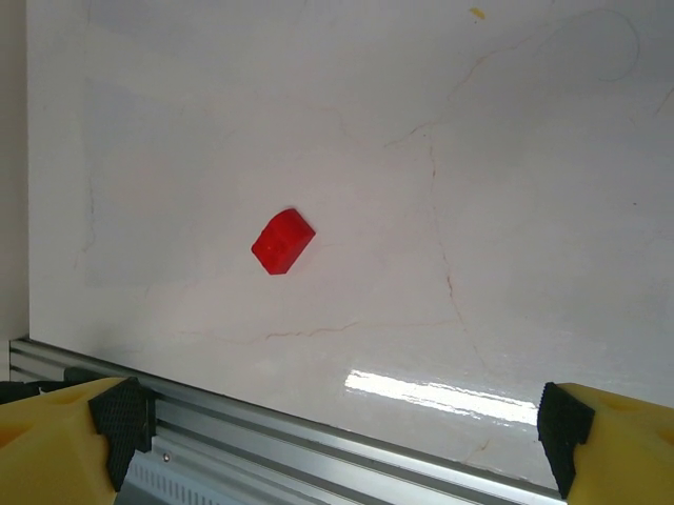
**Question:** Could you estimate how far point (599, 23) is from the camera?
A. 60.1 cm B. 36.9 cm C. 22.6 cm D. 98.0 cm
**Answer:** C

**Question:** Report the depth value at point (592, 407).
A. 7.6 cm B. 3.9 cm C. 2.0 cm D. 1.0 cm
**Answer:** A

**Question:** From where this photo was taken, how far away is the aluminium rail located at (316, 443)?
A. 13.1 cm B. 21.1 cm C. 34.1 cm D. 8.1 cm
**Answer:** C

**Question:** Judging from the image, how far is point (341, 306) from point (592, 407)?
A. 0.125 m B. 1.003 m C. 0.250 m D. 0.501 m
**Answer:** C

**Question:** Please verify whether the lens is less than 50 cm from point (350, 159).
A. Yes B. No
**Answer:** A

